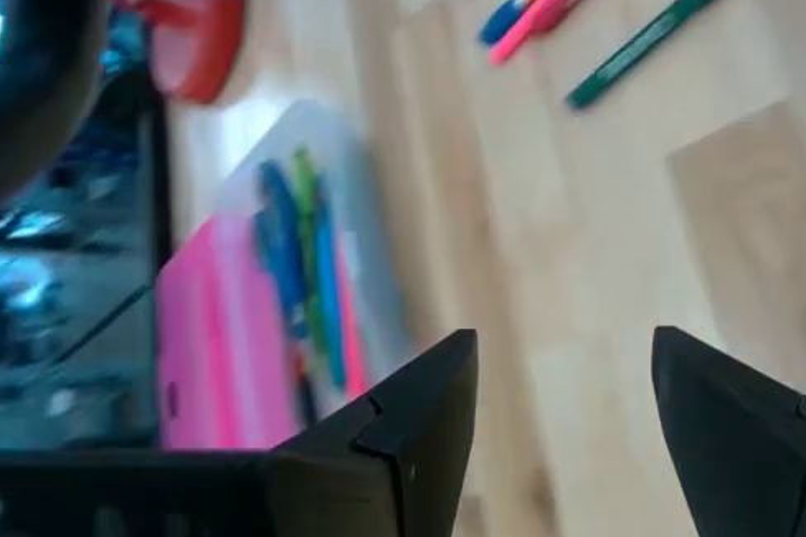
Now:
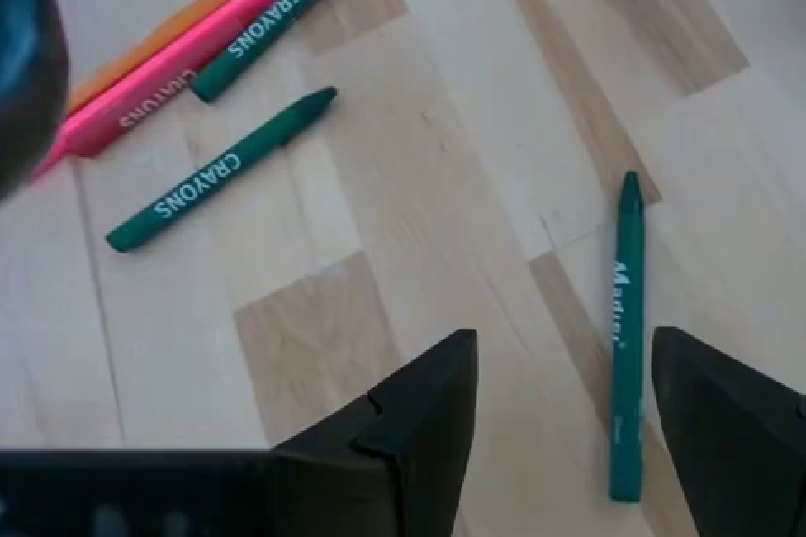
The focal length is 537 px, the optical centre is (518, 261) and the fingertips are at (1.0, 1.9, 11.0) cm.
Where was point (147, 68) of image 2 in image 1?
out of view
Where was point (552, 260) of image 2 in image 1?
out of view
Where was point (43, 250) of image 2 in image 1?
[519, 112]
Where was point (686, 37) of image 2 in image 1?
out of view
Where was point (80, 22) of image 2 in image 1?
out of view
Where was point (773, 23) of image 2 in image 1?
out of view
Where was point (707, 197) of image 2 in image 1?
out of view
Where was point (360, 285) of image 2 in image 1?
[785, 133]
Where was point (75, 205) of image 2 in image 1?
[538, 76]
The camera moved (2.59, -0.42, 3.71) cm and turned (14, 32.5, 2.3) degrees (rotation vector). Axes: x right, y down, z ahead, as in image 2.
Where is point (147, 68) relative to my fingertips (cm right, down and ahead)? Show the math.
In image 1: out of view, so can't triangulate
Depth by eye ≈ 18.9 cm
Right of the camera ≈ -13.2 cm
Down from the camera ≈ -6.9 cm
Offset = (right, down, depth) - fingertips = (-13.2, -6.9, 18.9) - (1.0, 1.9, 11.0) = (-14.2, -8.8, 7.9) cm
Is that point where the fingertips would close? no
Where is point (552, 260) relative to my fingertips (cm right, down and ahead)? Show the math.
In image 1: out of view, so can't triangulate
Depth by eye ≈ 15.6 cm
Right of the camera = (x - centre x) × depth / focal length = (552 - 518) × 15.6 / 537 = 1.0 cm
Down from the camera = (y - centre y) × depth / focal length = (260 - 261) × 15.6 / 537 = 0.0 cm
Offset = (right, down, depth) - fingertips = (1.0, 0.0, 15.6) - (1.0, 1.9, 11.0) = (0.0, -1.9, 4.6) cm
Is that point where the fingertips would close? no
